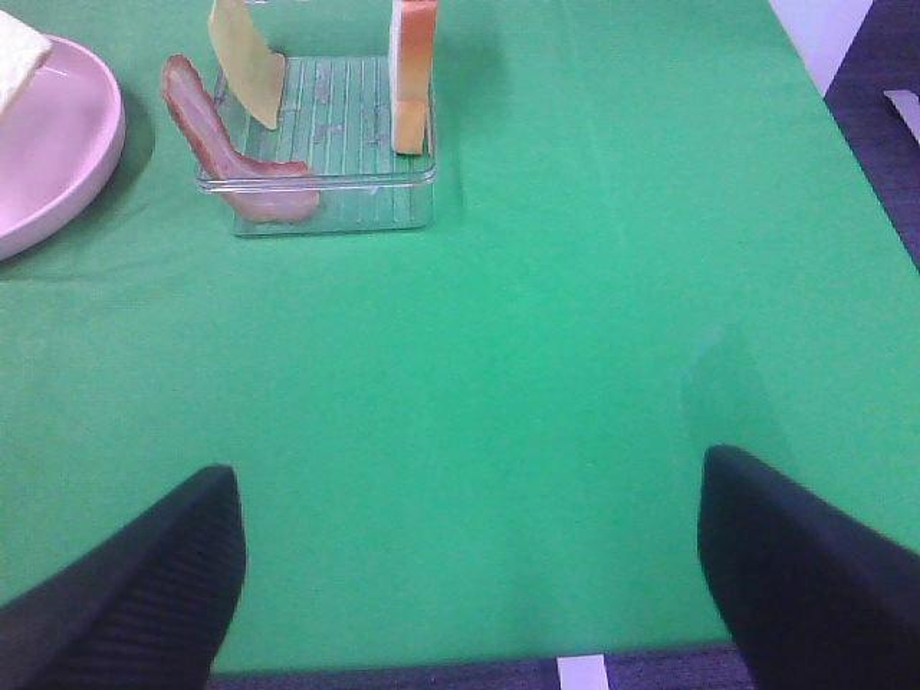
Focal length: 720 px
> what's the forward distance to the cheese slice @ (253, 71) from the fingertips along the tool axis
40.8 cm.
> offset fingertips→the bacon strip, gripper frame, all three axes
Left by 13.8 cm, then up by 4.1 cm, then forward by 30.6 cm.
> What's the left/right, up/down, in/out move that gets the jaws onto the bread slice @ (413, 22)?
Left by 1.8 cm, then up by 8.2 cm, then forward by 31.7 cm.
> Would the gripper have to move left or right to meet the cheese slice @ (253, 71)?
Left.
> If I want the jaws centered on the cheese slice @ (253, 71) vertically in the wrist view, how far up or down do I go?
Up by 5.5 cm.
